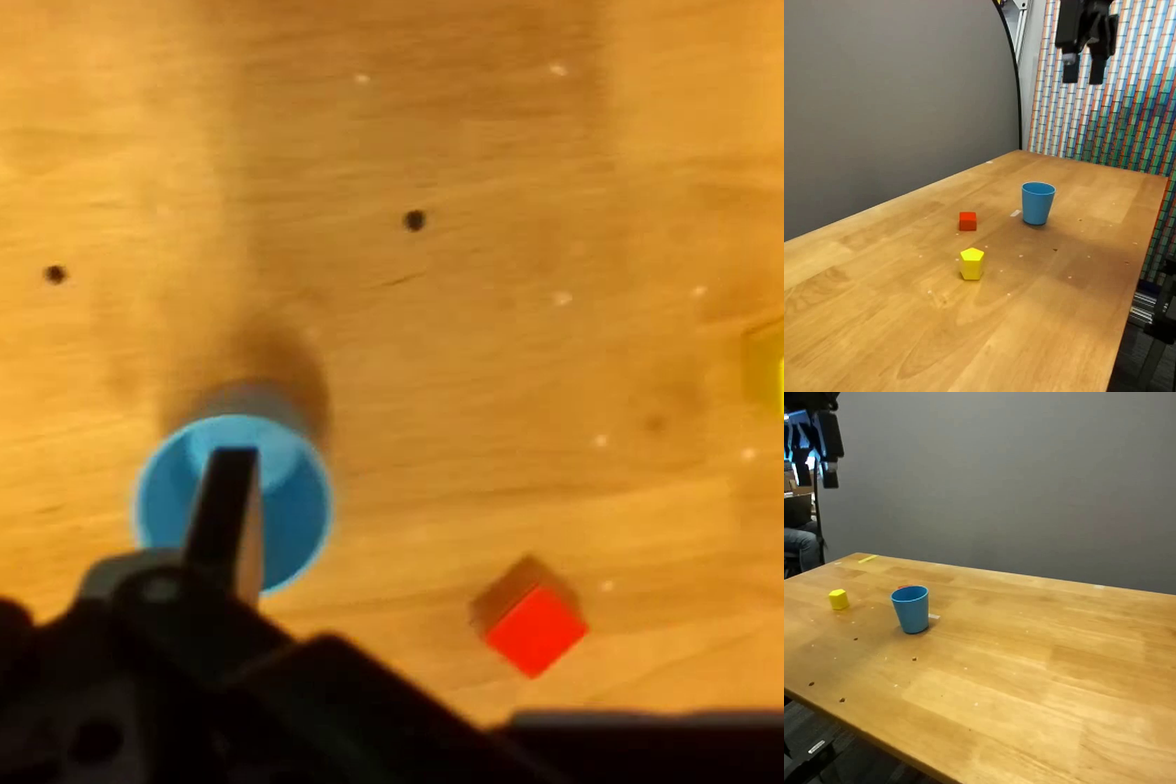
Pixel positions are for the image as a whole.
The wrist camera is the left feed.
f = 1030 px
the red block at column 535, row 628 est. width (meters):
0.053
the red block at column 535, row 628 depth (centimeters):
52.6
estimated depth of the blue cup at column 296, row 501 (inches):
18.6
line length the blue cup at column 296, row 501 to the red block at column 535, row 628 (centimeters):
14.7
